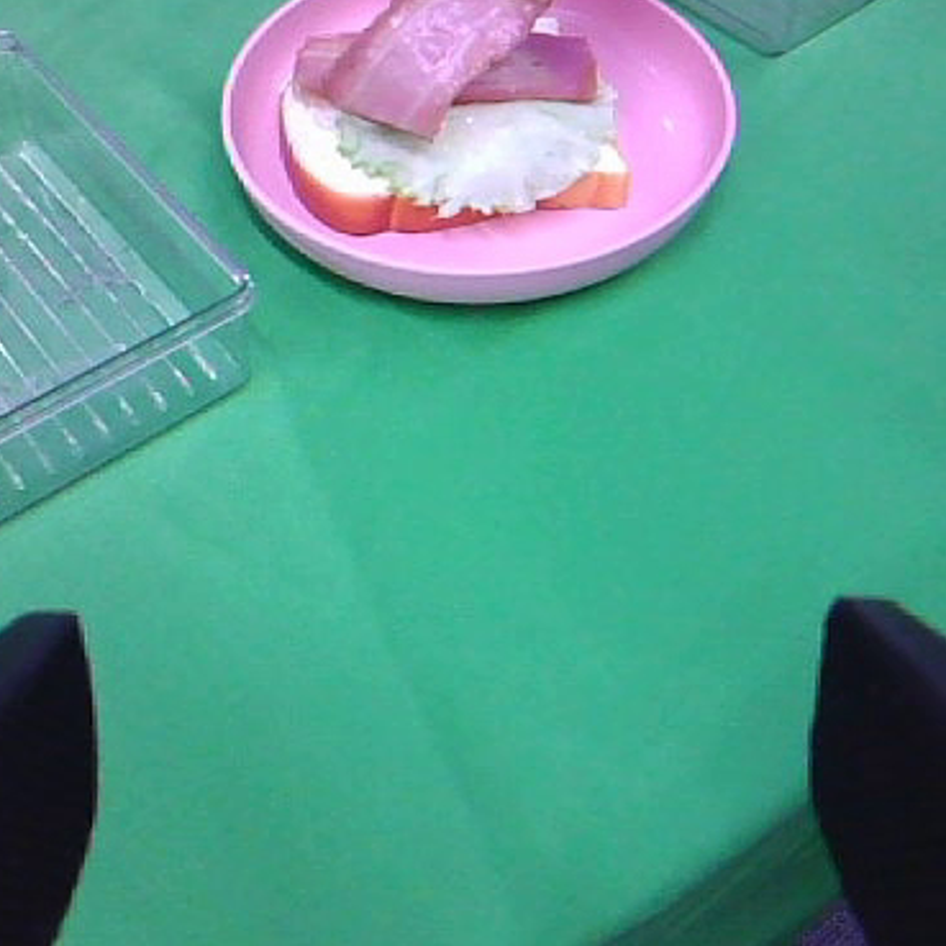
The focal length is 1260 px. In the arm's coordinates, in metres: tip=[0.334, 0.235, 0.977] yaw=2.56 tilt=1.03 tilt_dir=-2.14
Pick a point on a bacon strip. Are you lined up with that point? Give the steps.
Bacon strip: at (473, 6)
Spot straight below the gripper: below the image
Offset right in the image ≈ 0.009 m
Offset up in the image ≈ 0.353 m
Image right, in the arm's axes = (cos(yaw), sin(yaw)) = (cos(2.56), sin(2.56)) = (-0.836, 0.549)
Image up, in the arm's axes = (-sin(yaw), cos(yaw)) = (-0.549, -0.836)
Move = offset right * image right + offset up * image up = 0.009 * (-0.836, 0.549) + 0.353 * (-0.549, -0.836) = (-0.201, -0.290) m
New position = tip + move = (0.334, 0.235) + (-0.201, -0.290) = (0.133, -0.055) m
Length of the move = sqrt((-0.201)^2 + (-0.290)^2) = 0.353 m
Lined up (within 0.02 m)? 0.353 >= 0.02, so no
